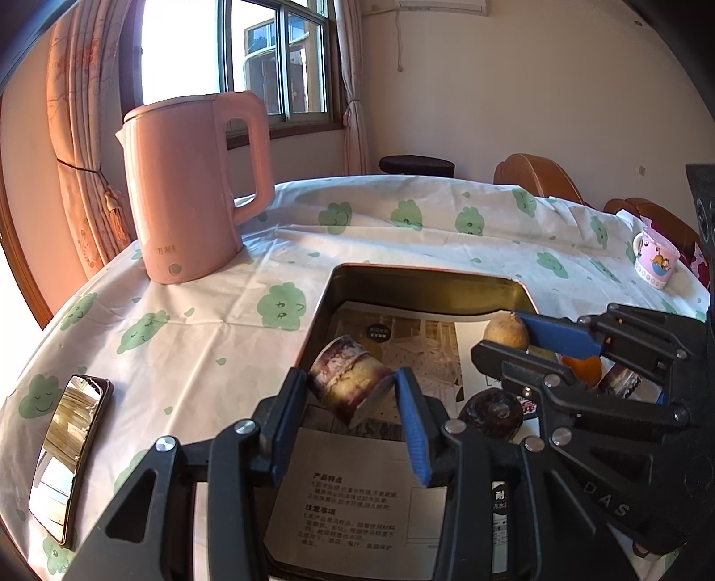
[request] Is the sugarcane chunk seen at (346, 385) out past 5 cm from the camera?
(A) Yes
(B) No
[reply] A
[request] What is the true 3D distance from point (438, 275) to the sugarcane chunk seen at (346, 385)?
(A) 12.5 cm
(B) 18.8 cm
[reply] A
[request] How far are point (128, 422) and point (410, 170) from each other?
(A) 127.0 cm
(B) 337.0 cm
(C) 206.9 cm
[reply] C
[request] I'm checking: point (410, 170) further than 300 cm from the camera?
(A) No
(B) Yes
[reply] A
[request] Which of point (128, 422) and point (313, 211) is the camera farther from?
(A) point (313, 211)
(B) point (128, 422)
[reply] A
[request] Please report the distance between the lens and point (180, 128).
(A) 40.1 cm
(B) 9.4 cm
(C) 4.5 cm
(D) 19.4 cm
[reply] D
